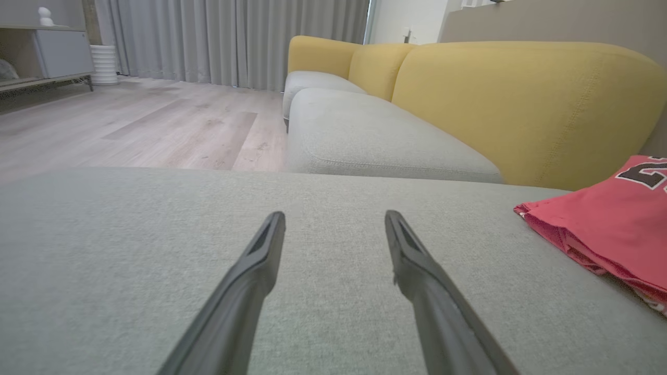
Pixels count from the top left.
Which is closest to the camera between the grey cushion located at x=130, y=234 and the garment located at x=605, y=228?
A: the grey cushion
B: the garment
A
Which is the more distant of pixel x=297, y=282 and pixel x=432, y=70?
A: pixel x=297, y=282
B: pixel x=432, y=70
B
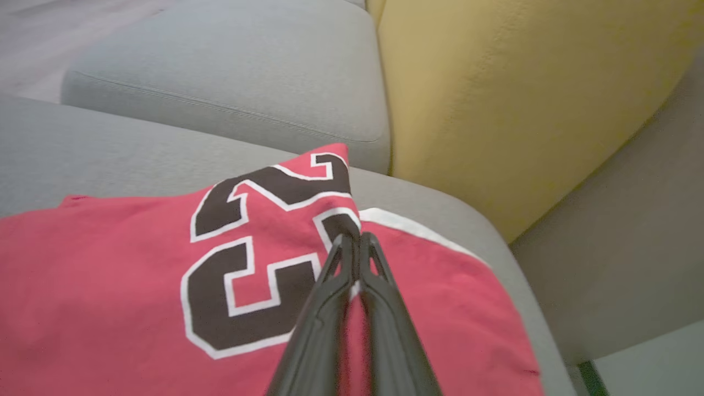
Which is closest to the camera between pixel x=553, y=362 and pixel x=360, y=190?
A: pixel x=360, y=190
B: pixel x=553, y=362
B
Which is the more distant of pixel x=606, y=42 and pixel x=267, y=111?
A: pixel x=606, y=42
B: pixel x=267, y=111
B
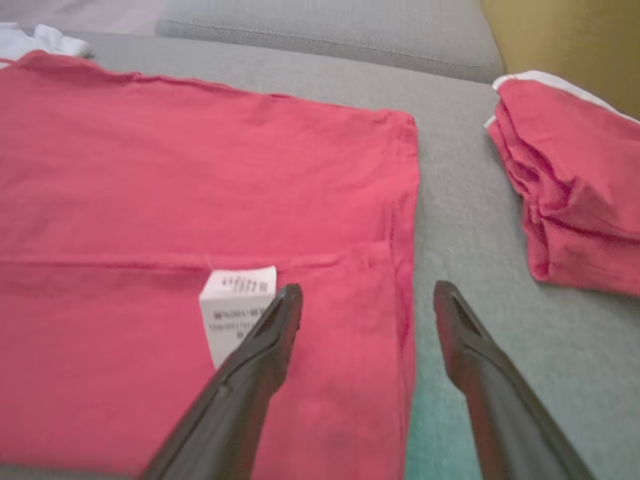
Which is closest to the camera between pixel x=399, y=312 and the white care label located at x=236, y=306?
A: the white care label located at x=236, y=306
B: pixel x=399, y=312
A
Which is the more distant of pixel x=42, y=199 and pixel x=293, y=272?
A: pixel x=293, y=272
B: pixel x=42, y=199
B
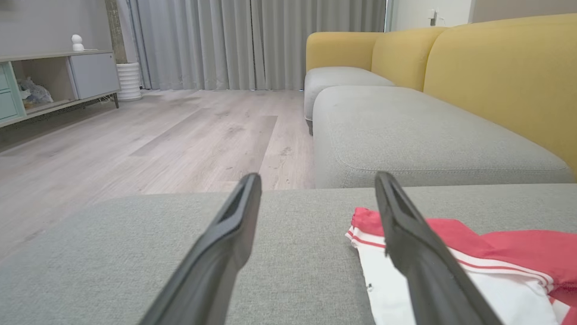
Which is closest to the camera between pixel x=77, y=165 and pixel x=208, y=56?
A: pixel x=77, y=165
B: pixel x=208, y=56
A
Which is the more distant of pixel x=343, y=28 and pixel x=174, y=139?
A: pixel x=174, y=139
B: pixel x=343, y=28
B
